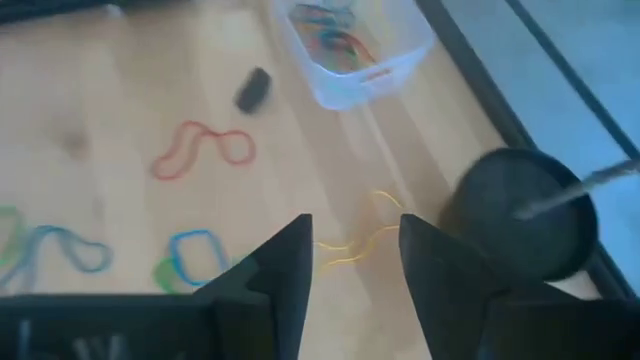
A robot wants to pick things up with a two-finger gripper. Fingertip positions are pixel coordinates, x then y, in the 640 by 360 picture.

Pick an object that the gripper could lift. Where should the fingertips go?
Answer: [[241, 73], [274, 106]]

